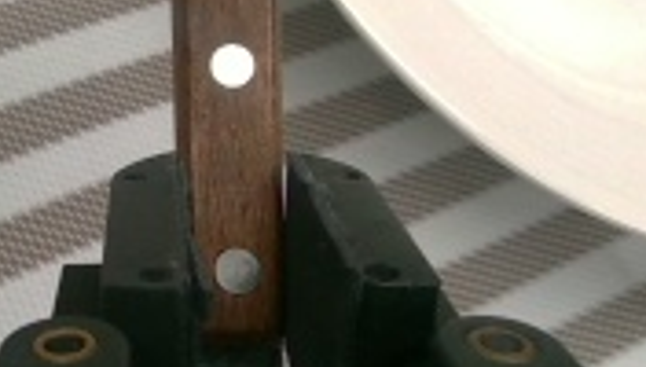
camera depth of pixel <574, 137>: 6.8 inches
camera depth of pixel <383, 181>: 7.3 inches
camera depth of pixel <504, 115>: 6.5 inches
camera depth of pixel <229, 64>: 3.8 inches
